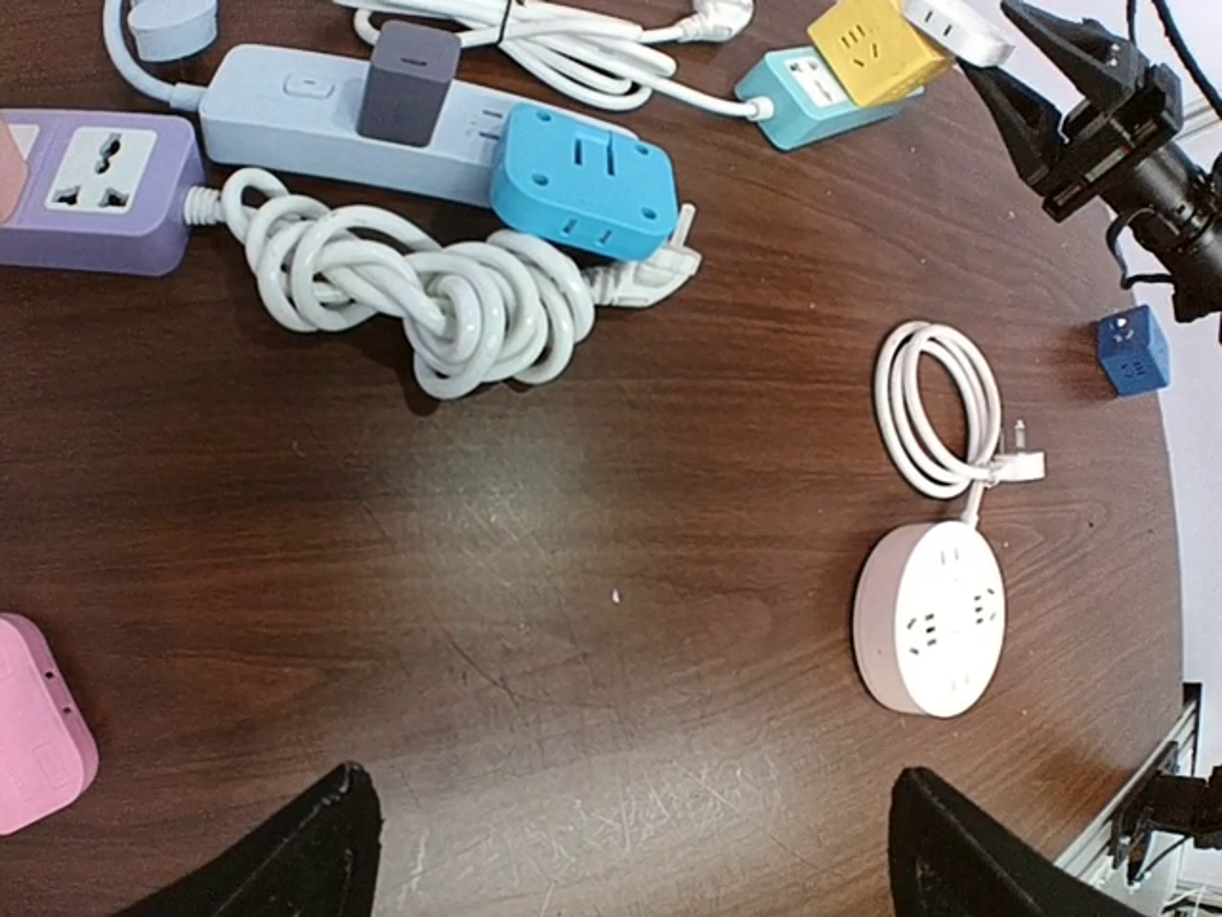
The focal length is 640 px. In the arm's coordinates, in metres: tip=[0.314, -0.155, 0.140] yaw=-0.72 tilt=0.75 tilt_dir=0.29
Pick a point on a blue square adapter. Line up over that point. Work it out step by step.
Blue square adapter: pixel (583, 182)
Spot straight below the gripper: (461, 693)
Offset right in the picture ≈ 0.018 m
Offset up in the picture ≈ 0.169 m
Picture right, in the arm's axes = (cos(yaw), sin(yaw)) = (cos(-0.72), sin(-0.72)) = (0.752, -0.659)
Picture up, in the arm's axes = (-sin(yaw), cos(yaw)) = (0.659, 0.752)
Move = offset right · picture right + offset up · picture up = 0.018 · (0.752, -0.659) + 0.169 · (0.659, 0.752) = (0.125, 0.115) m
Goal = tip + move = (0.314, -0.155) + (0.125, 0.115) = (0.439, -0.040) m
Length of the move = √(0.125² + 0.115²) = 0.170 m
Lined up before the move (within 0.02 m)? 0.170 ≥ 0.02, so no
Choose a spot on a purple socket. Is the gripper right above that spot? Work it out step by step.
Purple socket: pixel (96, 188)
Spot straight below the gripper: (461, 693)
Offset right in the picture ≈ -0.147 m
Offset up in the picture ≈ 0.154 m
Picture right, in the arm's axes = (cos(yaw), sin(yaw)) = (cos(-0.72), sin(-0.72)) = (0.752, -0.659)
Picture up, in the arm's axes = (-sin(yaw), cos(yaw)) = (0.659, 0.752)
Move = offset right · picture right + offset up · picture up = -0.147 · (0.752, -0.659) + 0.154 · (0.659, 0.752) = (-0.009, 0.213) m
Goal = tip + move = (0.314, -0.155) + (-0.009, 0.213) = (0.305, 0.058) m
Length of the move = √((-0.009)² + 0.213²) = 0.213 m
Lined up (within 0.02 m)? 0.213 ≥ 0.02, so no
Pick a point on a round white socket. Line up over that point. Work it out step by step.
Round white socket: pixel (930, 616)
Spot straight below the gripper: (461, 693)
Offset right in the picture ≈ 0.215 m
Offset up in the picture ≈ 0.023 m
Picture right, in the arm's axes = (cos(yaw), sin(yaw)) = (cos(-0.72), sin(-0.72)) = (0.752, -0.659)
Picture up, in the arm's axes = (-sin(yaw), cos(yaw)) = (0.659, 0.752)
Move = offset right · picture right + offset up · picture up = 0.215 · (0.752, -0.659) + 0.023 · (0.659, 0.752) = (0.177, -0.124) m
Goal = tip + move = (0.314, -0.155) + (0.177, -0.124) = (0.491, -0.279) m
Length of the move = √(0.177² + (-0.124)²) = 0.216 m
Lined up before the move (within 0.02 m)? 0.216 ≥ 0.02, so no
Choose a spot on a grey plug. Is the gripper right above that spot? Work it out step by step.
Grey plug: pixel (405, 81)
Spot straight below the gripper: (461, 693)
Offset right in the picture ≈ -0.047 m
Offset up in the picture ≈ 0.189 m
Picture right, in the arm's axes = (cos(yaw), sin(yaw)) = (cos(-0.72), sin(-0.72)) = (0.752, -0.659)
Picture up, in the arm's axes = (-sin(yaw), cos(yaw)) = (0.659, 0.752)
Move = offset right · picture right + offset up · picture up = -0.047 · (0.752, -0.659) + 0.189 · (0.659, 0.752) = (0.089, 0.173) m
Goal = tip + move = (0.314, -0.155) + (0.089, 0.173) = (0.403, 0.018) m
Length of the move = √(0.089² + 0.173²) = 0.195 m
Lined up (within 0.02 m)? 0.195 ≥ 0.02, so no
